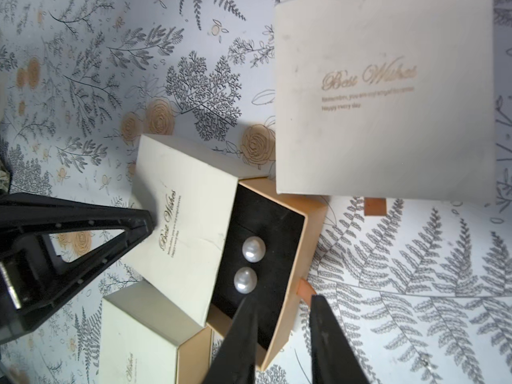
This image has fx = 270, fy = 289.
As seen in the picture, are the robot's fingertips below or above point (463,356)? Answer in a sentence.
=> In the picture, the robot's fingertips are above point (463,356).
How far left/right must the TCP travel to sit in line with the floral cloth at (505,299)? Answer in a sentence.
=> In the left-right direction, the floral cloth at (505,299) is displaced from the claw by 4 inches right.
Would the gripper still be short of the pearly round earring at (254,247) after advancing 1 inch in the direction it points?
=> Yes
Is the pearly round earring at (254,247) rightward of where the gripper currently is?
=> No
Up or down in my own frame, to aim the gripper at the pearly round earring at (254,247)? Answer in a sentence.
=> In the gripper's own frame, the vertical direction toward the pearly round earring at (254,247) is down.
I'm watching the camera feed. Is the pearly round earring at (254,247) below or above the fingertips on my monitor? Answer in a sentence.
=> In the image, the pearly round earring at (254,247) is above the fingertips.
